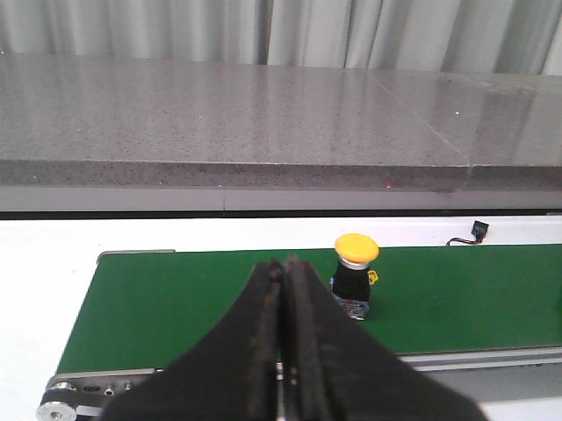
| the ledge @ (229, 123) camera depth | 754 mm |
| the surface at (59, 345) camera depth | 434 mm |
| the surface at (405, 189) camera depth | 666 mm |
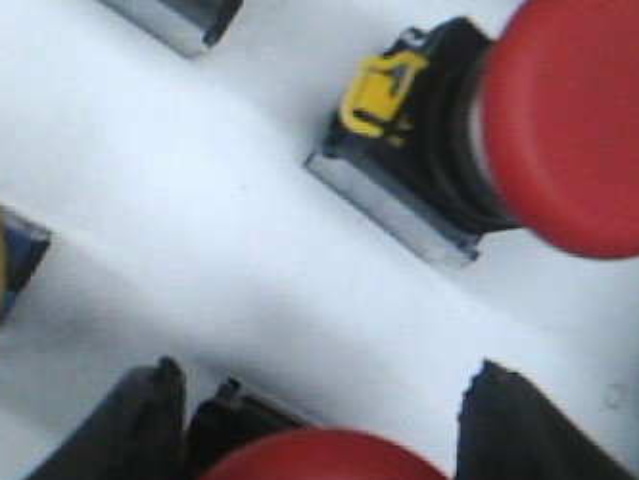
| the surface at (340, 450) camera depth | 104 mm |
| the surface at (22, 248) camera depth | 151 mm |
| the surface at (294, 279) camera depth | 187 mm |
